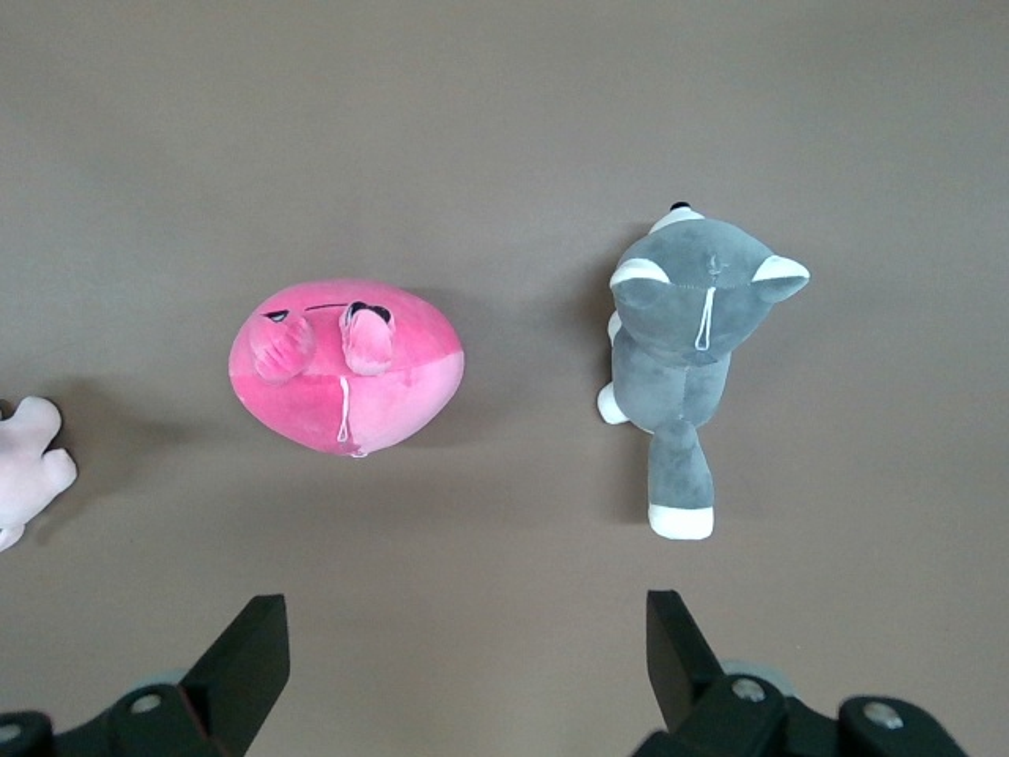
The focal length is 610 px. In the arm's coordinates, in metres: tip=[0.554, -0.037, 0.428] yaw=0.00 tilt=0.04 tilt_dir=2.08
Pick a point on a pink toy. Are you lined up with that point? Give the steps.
Pink toy: pixel (344, 363)
Spot straight below the gripper: (501, 406)
Gap right in the image ≈ -0.105 m
Gap up in the image ≈ 0.052 m
Image right, in the arm's axes = (cos(yaw), sin(yaw)) = (cos(0.00), sin(0.00)) = (1.000, 0.000)
Image up, in the arm's axes = (-sin(yaw), cos(yaw)) = (0.000, 1.000)
Move = gap right × image right + gap up × image up = -0.105 × (1.000, 0.000) + 0.052 × (0.000, 1.000) = (-0.105, 0.052) m
Target = tip + move = (0.554, -0.037) + (-0.105, 0.052) = (0.449, 0.015) m
Distance to move = √((-0.105)² + 0.052²) = 0.117 m
Lined up (within 0.02 m)? 0.117 ≥ 0.02, so no
